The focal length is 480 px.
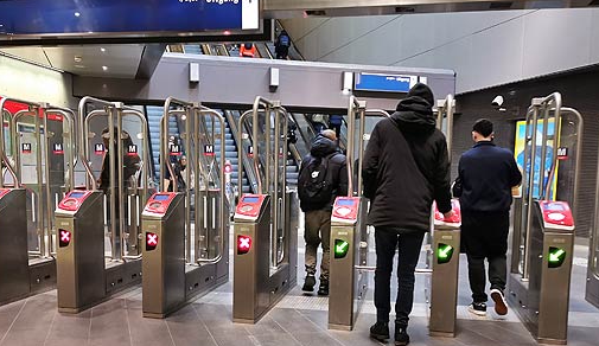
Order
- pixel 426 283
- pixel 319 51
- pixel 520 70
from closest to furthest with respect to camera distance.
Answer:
pixel 426 283 < pixel 520 70 < pixel 319 51

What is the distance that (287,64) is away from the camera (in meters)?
10.1

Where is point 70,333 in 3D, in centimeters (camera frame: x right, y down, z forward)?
(-160, 112, 332)

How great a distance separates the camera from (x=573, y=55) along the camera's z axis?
284 inches

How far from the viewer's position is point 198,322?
142 inches

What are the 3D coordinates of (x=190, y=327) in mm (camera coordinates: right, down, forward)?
(-801, 1134, 3501)

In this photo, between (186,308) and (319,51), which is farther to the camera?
(319,51)

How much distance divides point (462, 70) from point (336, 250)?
749cm

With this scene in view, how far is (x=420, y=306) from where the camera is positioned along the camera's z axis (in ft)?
14.0

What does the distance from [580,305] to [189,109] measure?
3.97 m

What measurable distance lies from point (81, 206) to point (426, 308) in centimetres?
303

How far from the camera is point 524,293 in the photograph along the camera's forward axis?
3892 mm

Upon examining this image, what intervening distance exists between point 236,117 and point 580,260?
26.4ft

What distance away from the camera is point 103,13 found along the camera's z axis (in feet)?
13.8

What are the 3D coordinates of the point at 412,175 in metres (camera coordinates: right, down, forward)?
(0.74, 0.02, 3.19)

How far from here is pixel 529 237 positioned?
13.1ft

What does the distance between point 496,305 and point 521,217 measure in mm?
1055

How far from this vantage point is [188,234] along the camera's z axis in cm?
449

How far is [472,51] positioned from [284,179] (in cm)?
643

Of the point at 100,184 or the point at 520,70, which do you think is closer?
the point at 100,184

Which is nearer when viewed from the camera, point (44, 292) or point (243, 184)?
point (44, 292)

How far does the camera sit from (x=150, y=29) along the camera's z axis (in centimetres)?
415

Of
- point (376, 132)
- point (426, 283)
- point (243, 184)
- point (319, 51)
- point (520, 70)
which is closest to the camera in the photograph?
point (376, 132)
